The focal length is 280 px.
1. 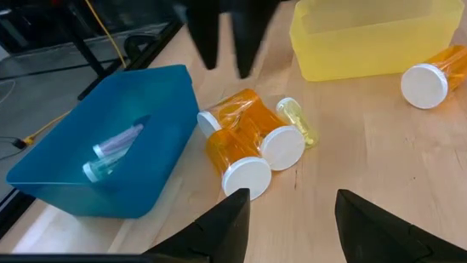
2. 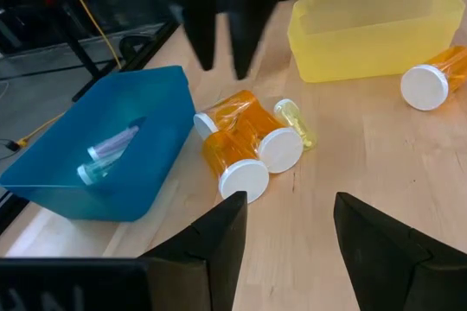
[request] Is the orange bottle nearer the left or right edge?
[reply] right
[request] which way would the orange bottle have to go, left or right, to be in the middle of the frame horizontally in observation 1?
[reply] left
